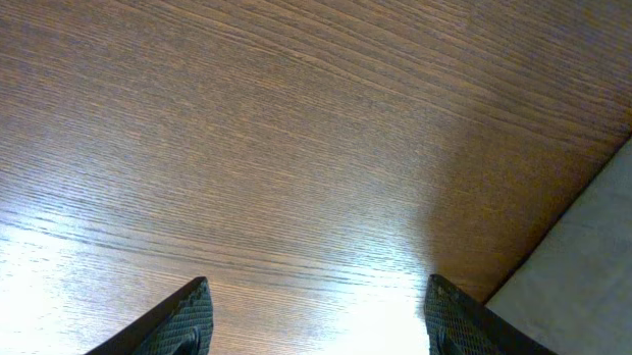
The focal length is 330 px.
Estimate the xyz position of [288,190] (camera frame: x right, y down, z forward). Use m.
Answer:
(-0.019, 0.009, 0.241)

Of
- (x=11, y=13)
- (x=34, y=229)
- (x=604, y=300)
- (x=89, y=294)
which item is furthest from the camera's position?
(x=89, y=294)

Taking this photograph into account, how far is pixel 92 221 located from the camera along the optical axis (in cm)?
23.6

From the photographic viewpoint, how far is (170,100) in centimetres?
21.2

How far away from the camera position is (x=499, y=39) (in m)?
0.214

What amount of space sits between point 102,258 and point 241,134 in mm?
143

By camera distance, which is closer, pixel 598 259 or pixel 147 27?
pixel 147 27

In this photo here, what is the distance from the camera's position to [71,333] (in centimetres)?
27.0

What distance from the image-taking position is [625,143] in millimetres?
251

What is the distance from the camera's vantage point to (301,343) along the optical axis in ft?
0.973

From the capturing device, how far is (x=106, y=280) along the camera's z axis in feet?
0.836

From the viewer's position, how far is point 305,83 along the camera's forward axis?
215 mm

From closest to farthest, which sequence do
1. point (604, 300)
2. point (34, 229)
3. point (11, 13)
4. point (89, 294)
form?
point (11, 13)
point (604, 300)
point (34, 229)
point (89, 294)

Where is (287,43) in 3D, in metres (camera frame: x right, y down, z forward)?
(-0.017, -0.083, 0.205)

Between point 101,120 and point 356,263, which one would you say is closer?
point 101,120

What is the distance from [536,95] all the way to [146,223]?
0.295m

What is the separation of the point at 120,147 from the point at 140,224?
0.058 m

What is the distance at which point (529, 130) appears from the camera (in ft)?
0.788

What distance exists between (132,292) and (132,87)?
0.521 feet

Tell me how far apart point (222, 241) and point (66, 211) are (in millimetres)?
108

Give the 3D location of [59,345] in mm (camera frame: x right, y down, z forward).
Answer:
(-210, 138, 273)

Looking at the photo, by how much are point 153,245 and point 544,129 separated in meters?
0.304

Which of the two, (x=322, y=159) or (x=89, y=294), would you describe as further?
(x=89, y=294)
